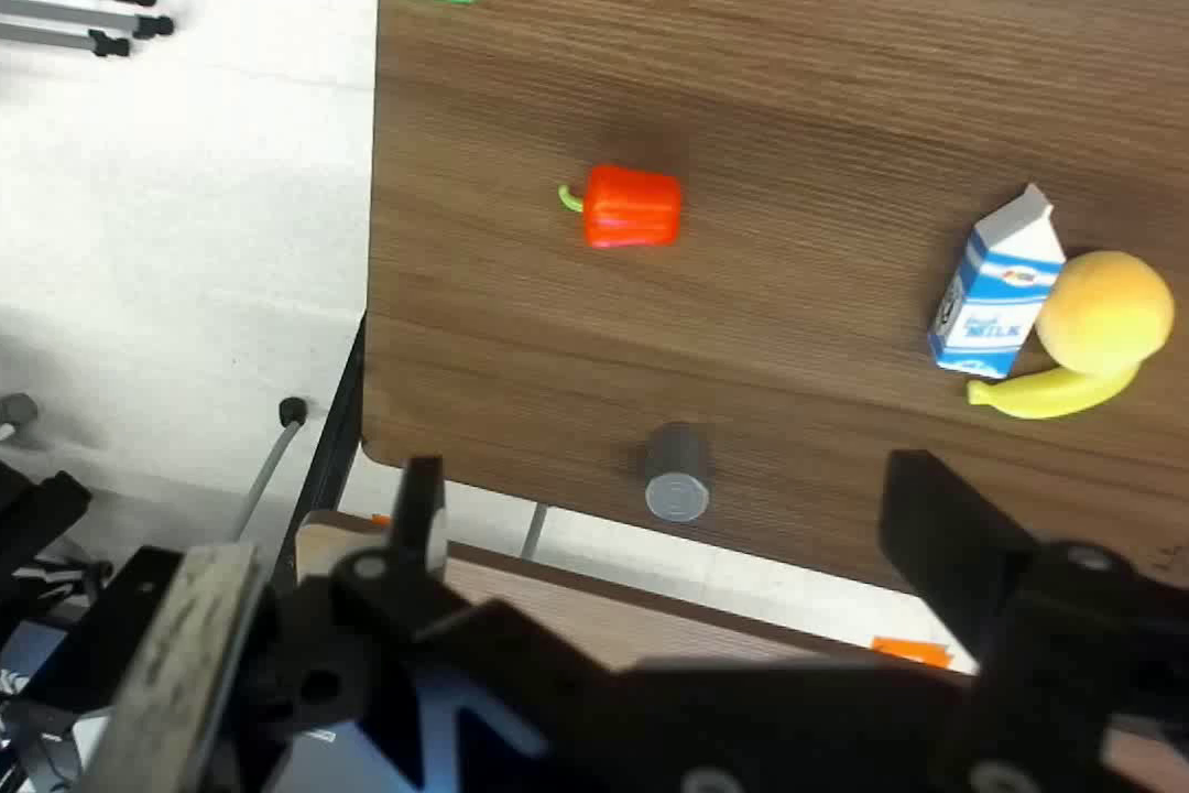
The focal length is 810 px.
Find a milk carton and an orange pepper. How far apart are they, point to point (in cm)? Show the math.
Milk carton: at (996, 291), depth: about 43.6 cm
Orange pepper: at (634, 206), depth: about 47.1 cm
Difference in the image plane: about 19.8 cm
Depth difference = 47.1 - 43.6 = 3.5 cm
Total distance = sqrt(difference in the image plane^2 + depth difference^2) = sqrt(19.8^2 + 3.5^2) = 20.1 cm
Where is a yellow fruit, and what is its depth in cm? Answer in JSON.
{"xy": [1108, 312], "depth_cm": 42.1}
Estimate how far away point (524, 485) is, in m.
0.681
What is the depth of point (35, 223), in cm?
170.1
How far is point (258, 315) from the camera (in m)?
1.705
